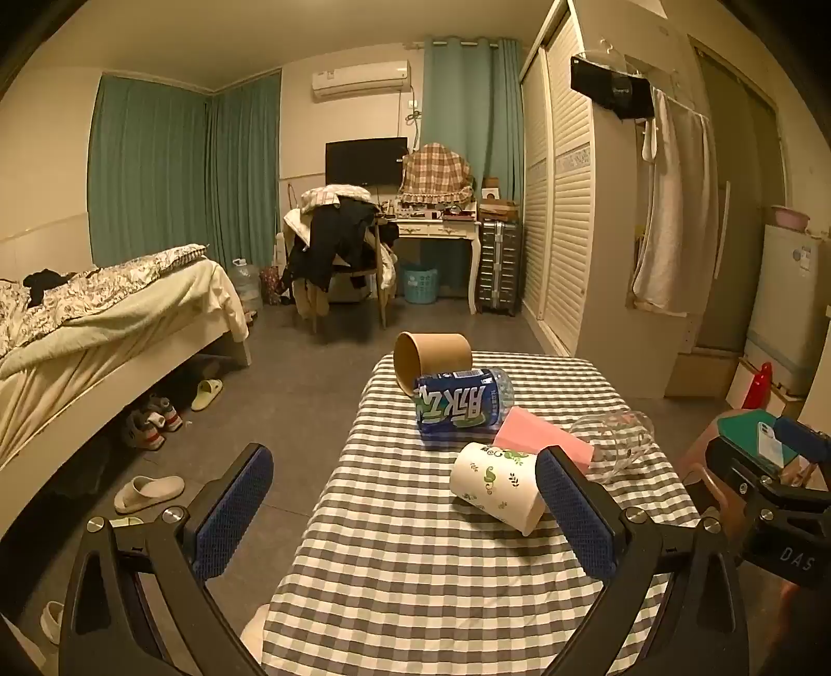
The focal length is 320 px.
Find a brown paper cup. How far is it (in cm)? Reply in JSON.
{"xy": [431, 359], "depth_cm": 41.1}
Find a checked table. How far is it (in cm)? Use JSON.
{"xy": [416, 572], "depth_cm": 20.6}
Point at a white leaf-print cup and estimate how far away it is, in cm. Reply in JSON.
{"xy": [494, 486], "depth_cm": 22.8}
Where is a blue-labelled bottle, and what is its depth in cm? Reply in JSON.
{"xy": [463, 406], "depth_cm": 34.1}
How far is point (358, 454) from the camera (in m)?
0.334
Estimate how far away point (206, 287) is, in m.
1.155
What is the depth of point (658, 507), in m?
0.222
